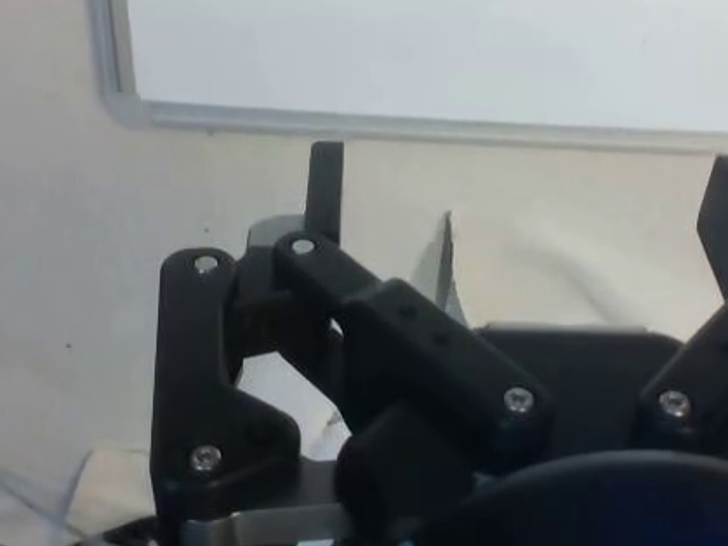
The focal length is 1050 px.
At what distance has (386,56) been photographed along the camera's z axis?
599mm

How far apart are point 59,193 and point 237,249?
115 millimetres

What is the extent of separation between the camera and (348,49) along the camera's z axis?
0.60m

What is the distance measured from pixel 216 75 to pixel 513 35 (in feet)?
0.55

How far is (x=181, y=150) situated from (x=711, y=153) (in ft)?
1.06

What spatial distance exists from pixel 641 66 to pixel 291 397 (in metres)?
0.35

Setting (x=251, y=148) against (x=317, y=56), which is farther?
(x=251, y=148)

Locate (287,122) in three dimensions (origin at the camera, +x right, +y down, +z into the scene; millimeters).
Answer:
(-45, -88, 625)

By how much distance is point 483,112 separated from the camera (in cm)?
62.2

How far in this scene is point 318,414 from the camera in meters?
0.80

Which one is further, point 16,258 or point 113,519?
point 113,519

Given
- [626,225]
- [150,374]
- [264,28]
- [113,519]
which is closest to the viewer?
[264,28]

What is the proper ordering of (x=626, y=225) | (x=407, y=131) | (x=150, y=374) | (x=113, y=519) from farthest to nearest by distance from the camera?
(x=113, y=519)
(x=150, y=374)
(x=626, y=225)
(x=407, y=131)

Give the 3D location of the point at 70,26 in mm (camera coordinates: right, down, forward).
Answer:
(-162, -136, 600)

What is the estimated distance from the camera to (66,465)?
0.83 metres

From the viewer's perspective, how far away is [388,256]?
0.70 meters

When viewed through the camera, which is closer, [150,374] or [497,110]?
[497,110]

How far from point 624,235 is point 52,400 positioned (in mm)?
429

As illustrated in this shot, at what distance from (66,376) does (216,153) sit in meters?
0.23

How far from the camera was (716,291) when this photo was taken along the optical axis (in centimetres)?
71.7

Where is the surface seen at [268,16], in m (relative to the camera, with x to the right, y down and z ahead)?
(-0.052, -0.139, 0.585)

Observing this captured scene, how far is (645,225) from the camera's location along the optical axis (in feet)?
2.24

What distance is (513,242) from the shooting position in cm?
69.1
